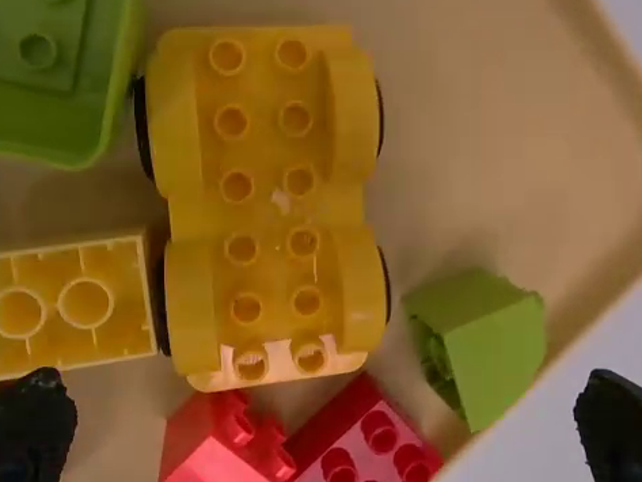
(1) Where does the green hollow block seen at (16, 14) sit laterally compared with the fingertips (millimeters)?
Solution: left 72 mm
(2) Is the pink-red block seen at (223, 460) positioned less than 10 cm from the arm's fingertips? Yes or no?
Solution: yes
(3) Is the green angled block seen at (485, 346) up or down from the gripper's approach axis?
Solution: down
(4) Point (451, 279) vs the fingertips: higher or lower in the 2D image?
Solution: higher
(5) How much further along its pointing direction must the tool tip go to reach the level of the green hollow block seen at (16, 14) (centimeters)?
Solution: approximately 6.2 cm
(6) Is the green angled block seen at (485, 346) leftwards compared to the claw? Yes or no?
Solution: no
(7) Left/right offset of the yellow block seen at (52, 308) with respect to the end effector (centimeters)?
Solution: left 6.9 cm
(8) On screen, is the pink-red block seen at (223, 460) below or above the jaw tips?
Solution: below
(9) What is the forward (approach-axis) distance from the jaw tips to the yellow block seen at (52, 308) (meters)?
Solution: approximately 0.039 m
